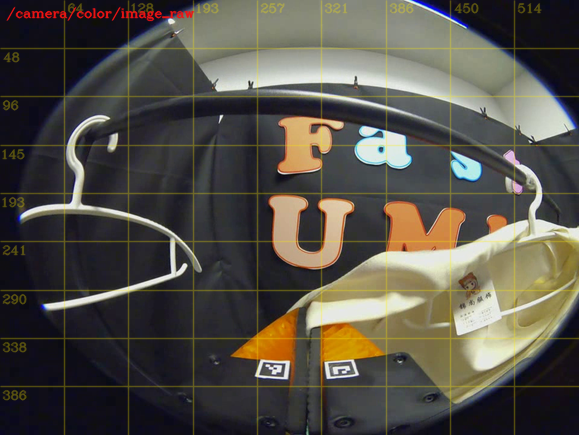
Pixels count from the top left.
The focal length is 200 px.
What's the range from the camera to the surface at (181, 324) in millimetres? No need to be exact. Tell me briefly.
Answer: 540 millimetres from the camera.
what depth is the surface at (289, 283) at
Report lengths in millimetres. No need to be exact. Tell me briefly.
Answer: The depth is 714 millimetres.
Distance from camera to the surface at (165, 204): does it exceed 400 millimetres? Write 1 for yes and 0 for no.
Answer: 1
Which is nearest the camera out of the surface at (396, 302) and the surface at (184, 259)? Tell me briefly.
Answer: The surface at (396, 302), I think.
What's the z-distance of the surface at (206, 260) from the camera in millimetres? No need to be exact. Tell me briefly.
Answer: Approximately 724 millimetres.
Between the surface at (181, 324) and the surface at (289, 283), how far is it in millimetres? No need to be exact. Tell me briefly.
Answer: About 486 millimetres apart.
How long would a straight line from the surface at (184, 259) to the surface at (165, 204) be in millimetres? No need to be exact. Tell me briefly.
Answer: Roughly 236 millimetres in a straight line.
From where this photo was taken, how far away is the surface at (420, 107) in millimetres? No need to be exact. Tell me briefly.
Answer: Looks like 594 millimetres.
